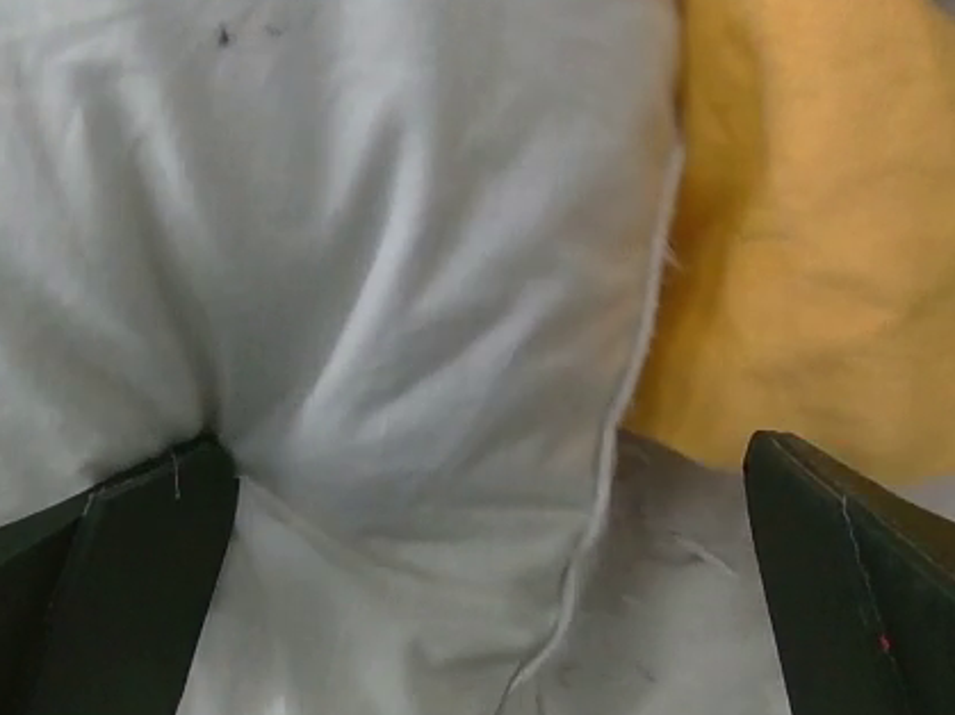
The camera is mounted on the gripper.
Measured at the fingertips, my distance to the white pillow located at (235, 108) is 2.7 inches.
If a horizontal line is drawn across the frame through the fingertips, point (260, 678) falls below it.
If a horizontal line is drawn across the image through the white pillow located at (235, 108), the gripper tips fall below it.
